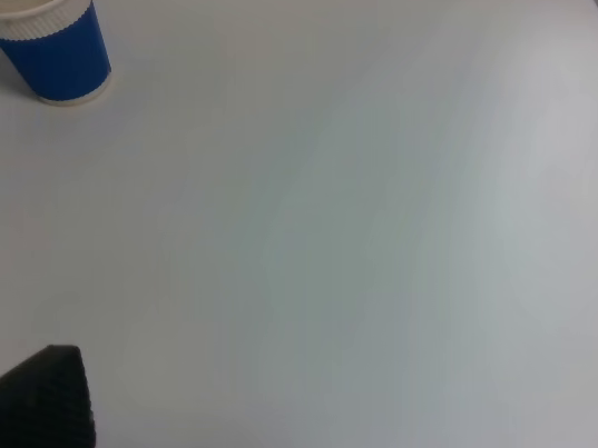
What's the spacing between the jaw tips and the blue cup @ (49, 38)? Give it in inches. Return JSON. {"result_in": 16}
